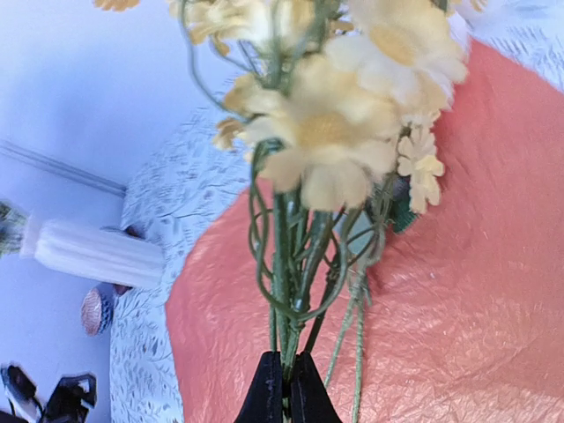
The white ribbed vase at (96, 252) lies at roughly 0.392 meters from the camera.
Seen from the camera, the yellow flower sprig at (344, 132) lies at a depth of 0.064 meters.
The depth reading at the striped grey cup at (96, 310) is 0.604 meters.
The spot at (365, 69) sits 0.061 meters from the camera.
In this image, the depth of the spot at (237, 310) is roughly 0.293 meters.
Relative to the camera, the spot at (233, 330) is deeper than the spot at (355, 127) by 0.230 meters.
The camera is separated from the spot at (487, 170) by 0.182 meters.
